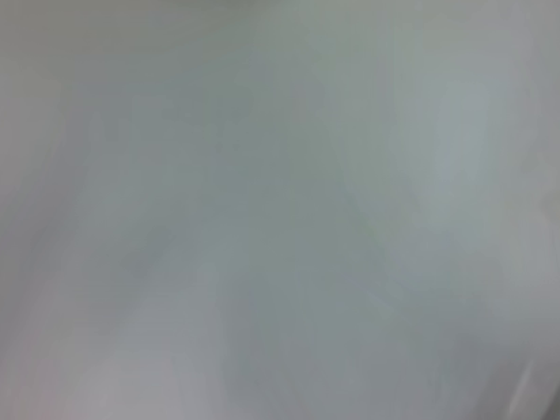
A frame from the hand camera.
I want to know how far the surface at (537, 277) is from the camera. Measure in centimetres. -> 19.5 centimetres
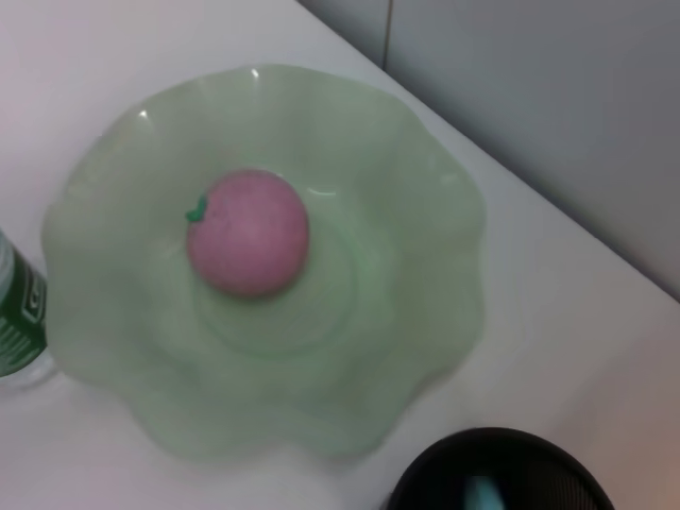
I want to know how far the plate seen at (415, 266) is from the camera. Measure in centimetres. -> 34.8 centimetres
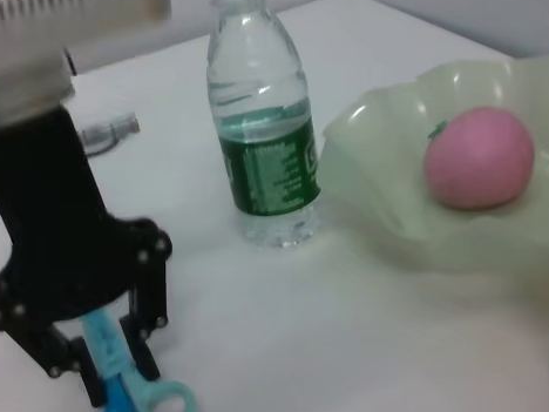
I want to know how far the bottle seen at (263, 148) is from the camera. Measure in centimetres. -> 41.7 centimetres
